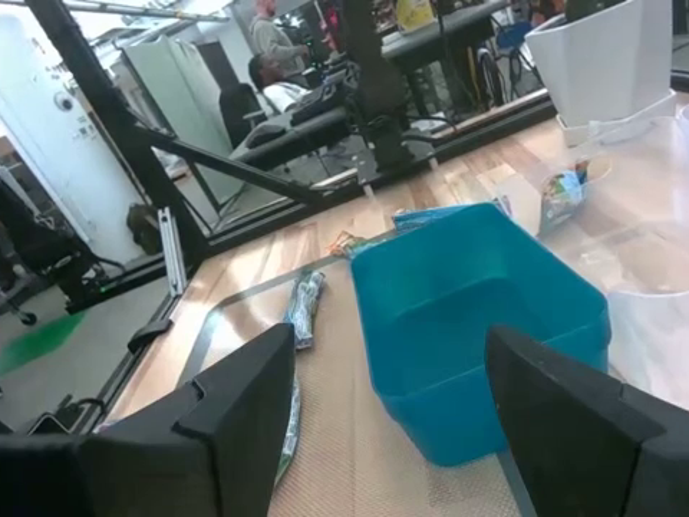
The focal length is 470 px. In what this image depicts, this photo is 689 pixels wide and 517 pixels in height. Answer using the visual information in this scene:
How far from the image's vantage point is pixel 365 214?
2.201 ft

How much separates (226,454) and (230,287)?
0.599 meters

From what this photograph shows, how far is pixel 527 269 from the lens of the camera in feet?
1.104

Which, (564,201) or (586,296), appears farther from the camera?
(564,201)

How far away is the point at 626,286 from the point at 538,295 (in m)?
0.063

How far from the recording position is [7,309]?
299.7 cm

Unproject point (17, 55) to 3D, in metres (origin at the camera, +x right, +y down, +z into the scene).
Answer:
(-1.991, -1.239, 2.830)

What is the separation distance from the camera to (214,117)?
3.842 meters

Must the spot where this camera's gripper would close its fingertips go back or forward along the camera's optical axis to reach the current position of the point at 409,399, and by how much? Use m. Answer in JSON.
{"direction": "forward", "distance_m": 0.121}

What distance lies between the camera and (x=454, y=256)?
401mm

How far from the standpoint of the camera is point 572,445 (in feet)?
0.239

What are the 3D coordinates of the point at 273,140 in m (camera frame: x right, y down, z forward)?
(-0.173, -0.290, 1.145)

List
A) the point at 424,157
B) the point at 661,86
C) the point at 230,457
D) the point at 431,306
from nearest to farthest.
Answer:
the point at 230,457, the point at 431,306, the point at 661,86, the point at 424,157

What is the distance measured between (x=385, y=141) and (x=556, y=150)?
0.809 feet

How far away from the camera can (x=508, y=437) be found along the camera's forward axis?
0.095 m

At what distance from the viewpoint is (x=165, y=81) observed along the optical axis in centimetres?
347.0

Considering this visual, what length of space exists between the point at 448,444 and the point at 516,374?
179 millimetres

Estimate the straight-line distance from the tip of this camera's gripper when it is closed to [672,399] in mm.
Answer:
217

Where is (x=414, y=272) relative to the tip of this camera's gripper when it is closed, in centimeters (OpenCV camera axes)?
(4.9, -0.7, 29.5)

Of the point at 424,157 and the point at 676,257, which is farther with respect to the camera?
the point at 424,157

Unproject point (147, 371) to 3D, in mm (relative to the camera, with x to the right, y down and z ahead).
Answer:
(-225, 129, 532)

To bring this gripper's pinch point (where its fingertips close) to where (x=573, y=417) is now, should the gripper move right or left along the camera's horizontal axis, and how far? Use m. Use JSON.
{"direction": "right", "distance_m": 0.025}

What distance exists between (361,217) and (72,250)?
500 millimetres

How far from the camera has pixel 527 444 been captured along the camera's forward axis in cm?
8.7

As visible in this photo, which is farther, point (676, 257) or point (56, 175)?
point (56, 175)

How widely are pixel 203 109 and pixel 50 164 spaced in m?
1.242

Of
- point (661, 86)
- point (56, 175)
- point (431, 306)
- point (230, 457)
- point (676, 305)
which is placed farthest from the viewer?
point (56, 175)
